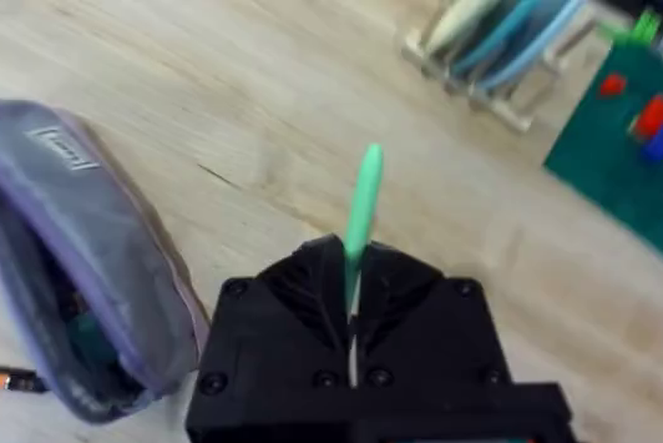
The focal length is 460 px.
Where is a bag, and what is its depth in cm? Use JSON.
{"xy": [107, 312], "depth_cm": 24.7}
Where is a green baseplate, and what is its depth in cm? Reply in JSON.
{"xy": [595, 160], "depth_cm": 41.9}
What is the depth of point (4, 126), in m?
0.28
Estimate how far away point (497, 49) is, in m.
0.32
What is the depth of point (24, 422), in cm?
32.1
